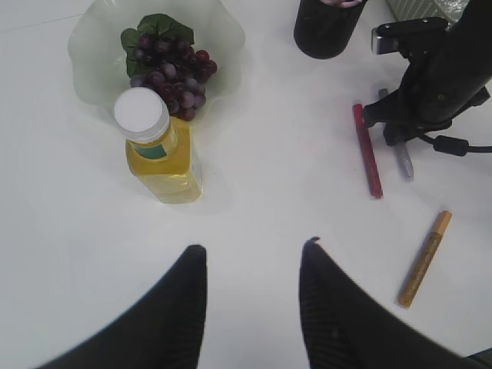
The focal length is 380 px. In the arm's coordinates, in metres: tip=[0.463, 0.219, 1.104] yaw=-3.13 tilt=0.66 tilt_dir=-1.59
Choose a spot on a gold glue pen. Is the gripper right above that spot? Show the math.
Gold glue pen: at (424, 257)
Spot straight below the gripper: (240, 281)
Gap right in the image ≈ 0.214 m
Gap up in the image ≈ 0.030 m
Image right, in the arm's axes = (cos(yaw), sin(yaw)) = (cos(-3.13), sin(-3.13)) = (-1.000, -0.012)
Image up, in the arm's axes = (-sin(yaw), cos(yaw)) = (0.012, -1.000)
Move = gap right × image right + gap up × image up = 0.214 × (-1.000, -0.012) + 0.030 × (0.012, -1.000) = (-0.214, -0.033) m
Target = tip + move = (0.463, 0.219) + (-0.214, -0.033) = (0.249, 0.186) m
Distance to move = √((-0.214)² + (-0.033)²) = 0.217 m
Lined up (within 0.02 m)? 0.217 ≥ 0.02, so no
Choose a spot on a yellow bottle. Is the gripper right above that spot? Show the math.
Yellow bottle: at (157, 150)
Spot straight below the gripper: (240, 281)
Gap right in the image ≈ -0.074 m
Gap up in the image ≈ 0.105 m
Image right, in the arm's axes = (cos(yaw), sin(yaw)) = (cos(-3.13), sin(-3.13)) = (-1.000, -0.012)
Image up, in the arm's axes = (-sin(yaw), cos(yaw)) = (0.012, -1.000)
Move = gap right × image right + gap up × image up = -0.074 × (-1.000, -0.012) + 0.105 × (0.012, -1.000) = (0.075, -0.104) m
Target = tip + move = (0.463, 0.219) + (0.075, -0.104) = (0.538, 0.115) m
Distance to move = √(0.075² + (-0.104)²) = 0.128 m
Lined up (within 0.02 m)? 0.128 ≥ 0.02, so no
